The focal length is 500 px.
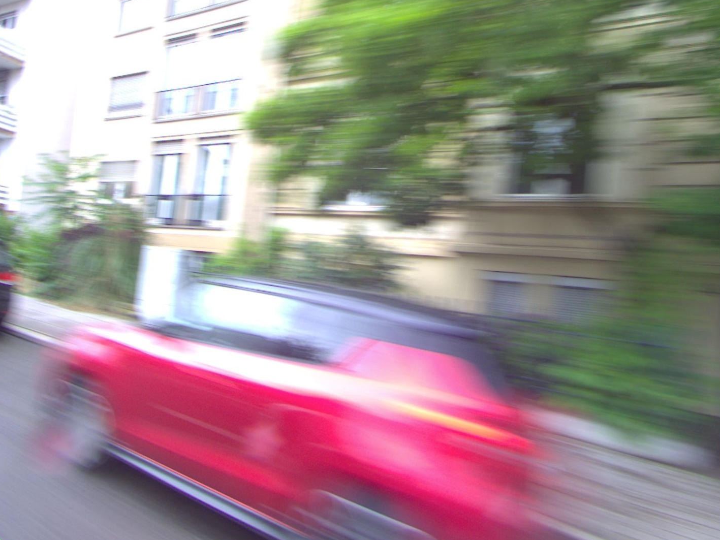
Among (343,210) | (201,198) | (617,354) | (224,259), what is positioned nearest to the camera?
(617,354)

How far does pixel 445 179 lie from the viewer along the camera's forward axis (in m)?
7.97

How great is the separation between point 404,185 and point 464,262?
2283mm

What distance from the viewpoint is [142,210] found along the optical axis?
11.4 meters

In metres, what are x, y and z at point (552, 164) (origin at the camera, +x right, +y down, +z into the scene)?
(2.28, -1.20, 5.94)

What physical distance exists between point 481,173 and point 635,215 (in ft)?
8.63

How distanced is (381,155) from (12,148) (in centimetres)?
2037

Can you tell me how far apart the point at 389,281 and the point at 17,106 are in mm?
18468

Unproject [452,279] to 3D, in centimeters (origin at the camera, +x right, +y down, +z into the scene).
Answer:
(173, 18, 934)

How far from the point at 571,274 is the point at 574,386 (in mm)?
2792

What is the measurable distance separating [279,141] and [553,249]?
4943 millimetres

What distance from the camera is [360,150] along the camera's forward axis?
5172 mm

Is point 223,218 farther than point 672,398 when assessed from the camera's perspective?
Yes

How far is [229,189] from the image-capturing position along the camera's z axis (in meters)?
12.9

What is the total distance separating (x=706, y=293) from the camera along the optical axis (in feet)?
27.2

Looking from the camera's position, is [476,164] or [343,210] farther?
[343,210]

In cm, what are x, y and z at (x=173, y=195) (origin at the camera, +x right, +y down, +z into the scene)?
(-497, -190, 1342)

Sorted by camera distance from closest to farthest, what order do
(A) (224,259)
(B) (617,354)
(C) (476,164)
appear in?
(B) (617,354) → (C) (476,164) → (A) (224,259)

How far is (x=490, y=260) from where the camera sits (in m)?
9.00

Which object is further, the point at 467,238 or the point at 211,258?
the point at 211,258

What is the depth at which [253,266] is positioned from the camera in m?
10.1

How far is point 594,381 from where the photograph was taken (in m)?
5.86

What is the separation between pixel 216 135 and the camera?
12.9 metres
